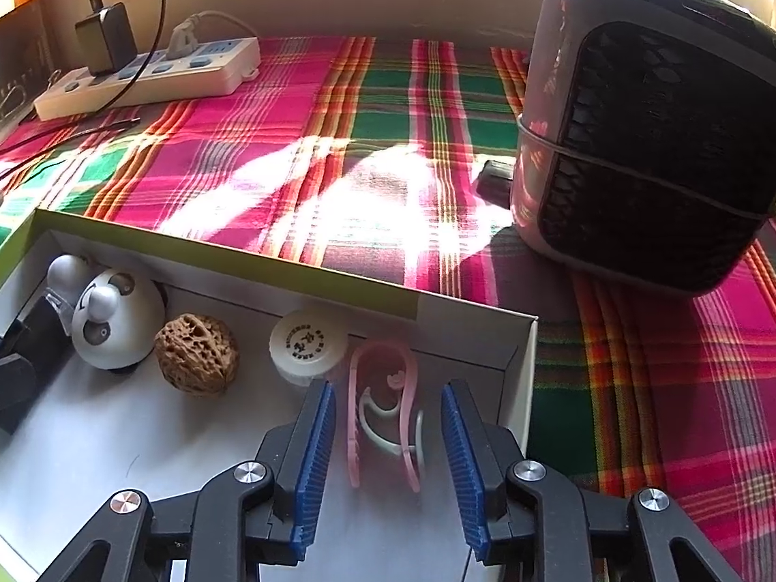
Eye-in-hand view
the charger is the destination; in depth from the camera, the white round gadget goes farther
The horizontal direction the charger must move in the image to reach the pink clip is right.
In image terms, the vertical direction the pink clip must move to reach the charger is up.
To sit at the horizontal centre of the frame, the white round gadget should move right.
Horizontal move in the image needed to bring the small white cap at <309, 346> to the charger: left.
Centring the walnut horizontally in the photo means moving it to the right.
